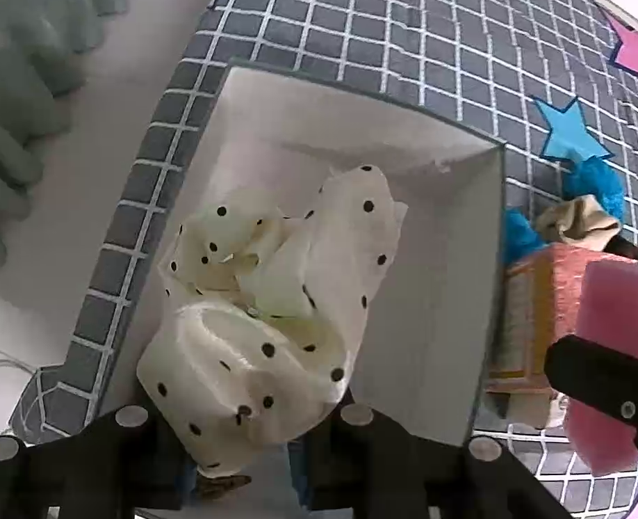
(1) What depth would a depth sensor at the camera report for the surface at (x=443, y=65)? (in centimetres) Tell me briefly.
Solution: That's 41.4 centimeters.
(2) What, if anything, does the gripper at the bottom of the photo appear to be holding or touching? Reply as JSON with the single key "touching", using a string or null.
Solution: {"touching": "cream cloth with black dots"}
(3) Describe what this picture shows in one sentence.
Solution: A cream cloth with black dots lies bunched up in an open white box on a dark gray surface with a white grid pattern, with black gripper parts in the foreground and colorful items at the right.
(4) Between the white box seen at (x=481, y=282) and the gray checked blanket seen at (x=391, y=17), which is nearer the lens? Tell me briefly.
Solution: The white box is nearer the lens.
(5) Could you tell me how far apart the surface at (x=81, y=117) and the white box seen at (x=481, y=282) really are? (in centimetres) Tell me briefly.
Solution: Approximately 100.5 centimeters.
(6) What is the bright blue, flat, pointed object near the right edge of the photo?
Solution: It is a star shape.
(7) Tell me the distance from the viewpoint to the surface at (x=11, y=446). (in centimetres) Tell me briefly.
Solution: About 6.0 centimeters.
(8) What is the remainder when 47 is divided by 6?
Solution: The remainder is 5.
